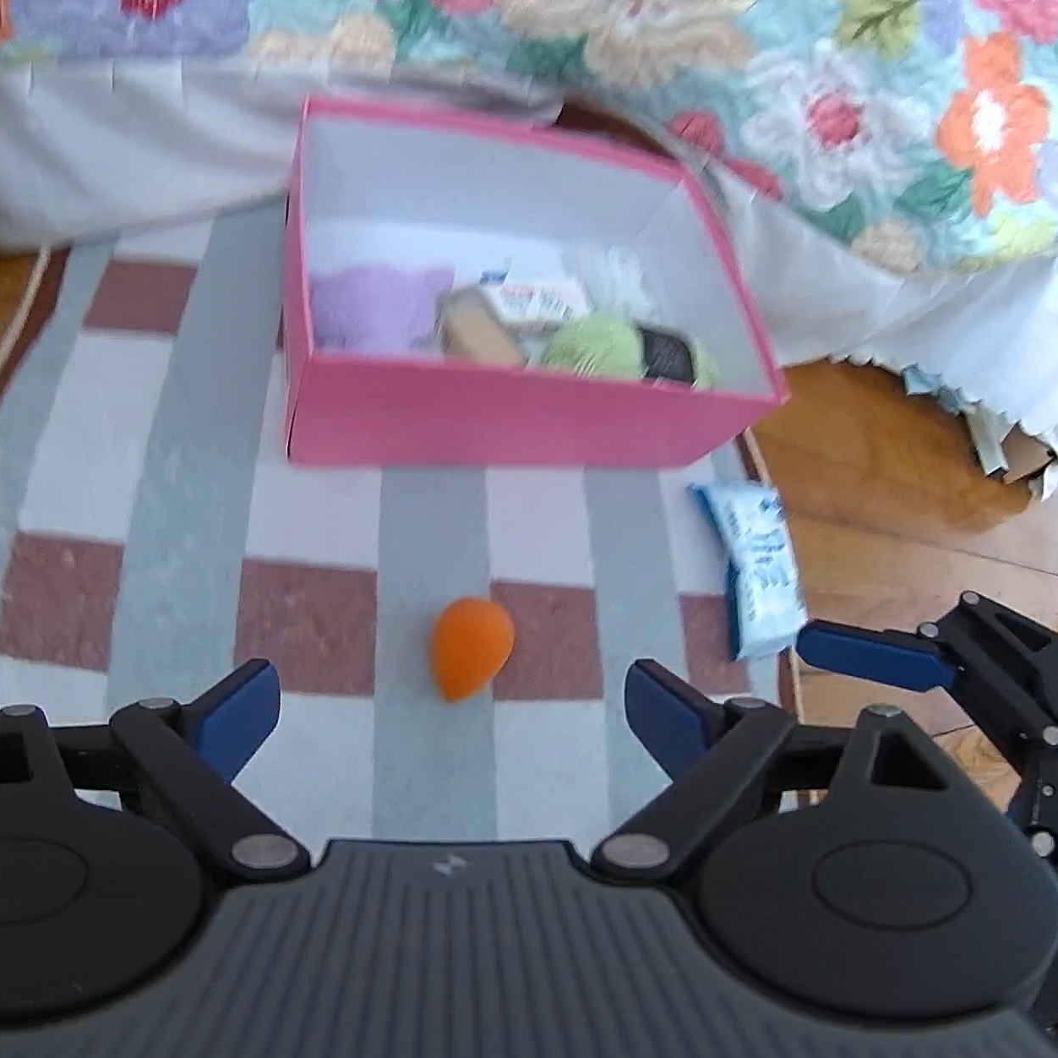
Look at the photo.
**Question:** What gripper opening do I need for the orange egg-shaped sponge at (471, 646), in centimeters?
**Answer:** 4 centimeters

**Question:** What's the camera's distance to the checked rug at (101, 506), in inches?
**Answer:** 12 inches

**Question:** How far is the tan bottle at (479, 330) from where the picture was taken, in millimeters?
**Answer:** 385 millimeters

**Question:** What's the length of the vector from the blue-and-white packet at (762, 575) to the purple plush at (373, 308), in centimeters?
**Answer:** 31 centimeters

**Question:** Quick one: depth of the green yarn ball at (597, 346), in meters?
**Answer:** 0.36 meters

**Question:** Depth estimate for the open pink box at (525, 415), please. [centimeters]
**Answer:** 32 centimeters

